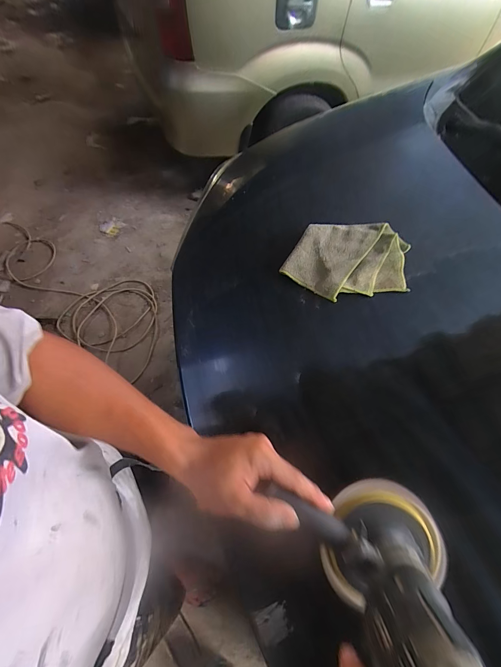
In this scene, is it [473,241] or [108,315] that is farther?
[108,315]

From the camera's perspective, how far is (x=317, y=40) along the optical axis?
1.260 m

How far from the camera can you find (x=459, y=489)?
1.520 ft

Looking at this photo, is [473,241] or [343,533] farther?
[473,241]

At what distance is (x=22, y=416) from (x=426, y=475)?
537 millimetres

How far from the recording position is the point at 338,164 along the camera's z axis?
2.344 ft

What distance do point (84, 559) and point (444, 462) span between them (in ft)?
1.602

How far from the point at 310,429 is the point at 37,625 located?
0.385 m

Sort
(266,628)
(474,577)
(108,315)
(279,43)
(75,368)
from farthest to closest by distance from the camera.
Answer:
(108,315), (279,43), (266,628), (474,577), (75,368)

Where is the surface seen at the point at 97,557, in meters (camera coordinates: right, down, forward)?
(-0.145, 0.213, 0.294)

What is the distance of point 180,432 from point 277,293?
31.9 cm

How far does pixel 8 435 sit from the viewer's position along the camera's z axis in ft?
0.749

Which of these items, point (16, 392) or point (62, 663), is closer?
point (62, 663)

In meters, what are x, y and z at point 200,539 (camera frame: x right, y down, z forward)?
(-0.187, 0.765, 1.150)

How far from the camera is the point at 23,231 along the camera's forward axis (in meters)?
1.788

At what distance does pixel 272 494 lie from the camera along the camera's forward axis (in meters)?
0.320

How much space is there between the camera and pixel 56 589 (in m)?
0.239

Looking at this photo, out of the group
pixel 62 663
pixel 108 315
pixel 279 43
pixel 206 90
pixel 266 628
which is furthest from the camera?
pixel 108 315

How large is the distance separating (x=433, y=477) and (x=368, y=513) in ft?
0.583

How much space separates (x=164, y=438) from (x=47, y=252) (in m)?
1.898

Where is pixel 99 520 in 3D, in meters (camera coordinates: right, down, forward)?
(-0.156, 0.193, 0.319)

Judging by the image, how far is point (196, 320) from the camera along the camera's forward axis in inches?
24.46

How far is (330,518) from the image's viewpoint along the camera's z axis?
317 mm
